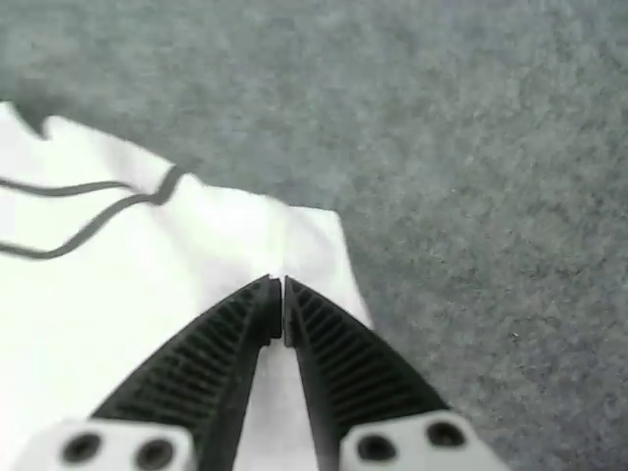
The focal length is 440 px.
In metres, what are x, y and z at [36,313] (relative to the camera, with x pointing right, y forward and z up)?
(-0.084, 0.138, -0.026)

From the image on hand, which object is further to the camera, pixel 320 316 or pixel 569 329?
pixel 569 329

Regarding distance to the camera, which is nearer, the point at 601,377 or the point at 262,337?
the point at 262,337

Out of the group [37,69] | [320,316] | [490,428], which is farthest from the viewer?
[490,428]

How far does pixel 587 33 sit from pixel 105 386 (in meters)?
0.18

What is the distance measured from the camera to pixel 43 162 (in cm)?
13.5

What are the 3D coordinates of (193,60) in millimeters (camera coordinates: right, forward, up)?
(-34, 134, 51)

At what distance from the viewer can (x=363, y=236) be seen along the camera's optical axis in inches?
5.61

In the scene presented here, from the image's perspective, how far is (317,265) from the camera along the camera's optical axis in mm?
139

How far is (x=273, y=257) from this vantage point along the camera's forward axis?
138mm

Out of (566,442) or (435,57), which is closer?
(435,57)

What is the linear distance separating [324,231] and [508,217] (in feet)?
0.19

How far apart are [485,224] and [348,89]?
61 millimetres

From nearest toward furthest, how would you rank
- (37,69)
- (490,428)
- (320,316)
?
(320,316) < (37,69) < (490,428)

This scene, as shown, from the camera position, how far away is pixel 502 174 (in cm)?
14.0

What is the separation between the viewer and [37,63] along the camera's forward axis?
0.436ft

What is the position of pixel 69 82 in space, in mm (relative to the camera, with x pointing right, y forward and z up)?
(-72, 134, 44)

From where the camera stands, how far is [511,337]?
0.15 metres

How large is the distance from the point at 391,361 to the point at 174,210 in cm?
7.9

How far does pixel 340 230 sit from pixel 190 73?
6.6 centimetres

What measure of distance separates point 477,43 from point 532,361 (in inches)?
4.10

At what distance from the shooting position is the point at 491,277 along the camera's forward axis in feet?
0.48

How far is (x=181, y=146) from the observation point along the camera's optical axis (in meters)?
0.14
